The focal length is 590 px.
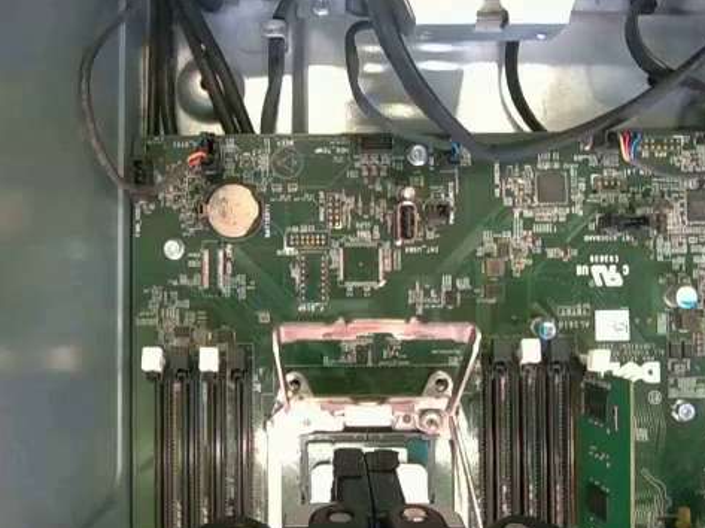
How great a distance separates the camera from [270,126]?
0.239 meters

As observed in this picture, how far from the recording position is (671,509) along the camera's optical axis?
0.758 feet

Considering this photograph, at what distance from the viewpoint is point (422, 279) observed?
0.750ft

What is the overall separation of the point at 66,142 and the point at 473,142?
0.131 metres

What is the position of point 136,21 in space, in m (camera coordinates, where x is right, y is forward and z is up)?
(-0.085, 0.227, 0.096)

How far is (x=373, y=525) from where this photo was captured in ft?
0.383

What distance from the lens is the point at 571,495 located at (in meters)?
0.225

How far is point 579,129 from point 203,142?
139 millimetres

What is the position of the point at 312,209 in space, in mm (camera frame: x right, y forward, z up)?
(-16, 228, 21)

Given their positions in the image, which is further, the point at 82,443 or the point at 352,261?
the point at 352,261

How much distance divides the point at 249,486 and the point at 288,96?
6.12 inches

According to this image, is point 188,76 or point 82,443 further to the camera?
point 188,76

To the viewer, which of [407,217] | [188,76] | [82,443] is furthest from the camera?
[188,76]

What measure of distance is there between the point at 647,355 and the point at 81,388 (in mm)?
205

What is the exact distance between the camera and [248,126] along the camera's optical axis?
0.781ft

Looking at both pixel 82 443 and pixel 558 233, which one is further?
pixel 558 233

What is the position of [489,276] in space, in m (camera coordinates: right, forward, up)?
(0.052, 0.228, -0.005)

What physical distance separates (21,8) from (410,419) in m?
0.182

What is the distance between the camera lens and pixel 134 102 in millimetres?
230

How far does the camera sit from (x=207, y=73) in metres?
0.235

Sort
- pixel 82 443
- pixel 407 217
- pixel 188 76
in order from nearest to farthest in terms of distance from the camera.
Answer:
pixel 82 443 → pixel 407 217 → pixel 188 76

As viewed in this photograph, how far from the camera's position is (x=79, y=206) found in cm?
18.5

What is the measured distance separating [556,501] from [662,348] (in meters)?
0.071
